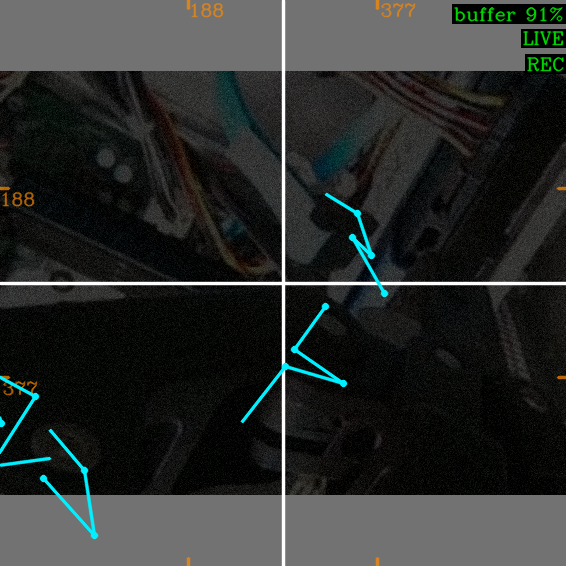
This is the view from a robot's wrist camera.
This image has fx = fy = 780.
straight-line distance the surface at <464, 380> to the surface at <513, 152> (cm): 10.5
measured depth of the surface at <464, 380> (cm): 11.8
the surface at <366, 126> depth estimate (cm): 29.2
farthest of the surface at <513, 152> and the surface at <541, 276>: surface at <541, 276>
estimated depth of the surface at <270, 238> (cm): 30.9
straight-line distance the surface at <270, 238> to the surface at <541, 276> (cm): 13.9
